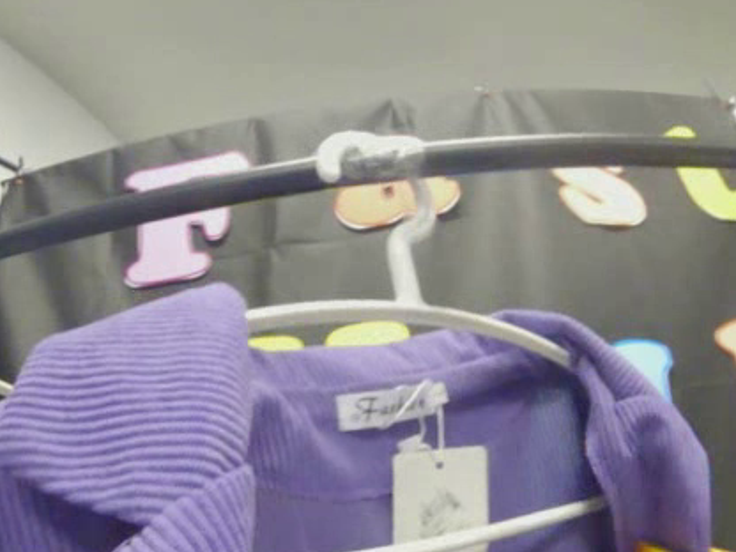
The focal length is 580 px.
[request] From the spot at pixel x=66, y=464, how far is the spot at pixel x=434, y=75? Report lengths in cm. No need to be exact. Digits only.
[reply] 287
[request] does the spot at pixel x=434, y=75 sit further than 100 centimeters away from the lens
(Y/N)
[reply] Y
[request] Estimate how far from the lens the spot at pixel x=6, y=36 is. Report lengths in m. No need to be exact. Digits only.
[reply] 2.10
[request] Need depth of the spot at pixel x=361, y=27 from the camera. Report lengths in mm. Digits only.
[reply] 2413
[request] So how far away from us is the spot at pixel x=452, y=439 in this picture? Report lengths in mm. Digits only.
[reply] 263
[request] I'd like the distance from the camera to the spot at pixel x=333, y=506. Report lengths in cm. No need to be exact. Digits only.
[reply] 23
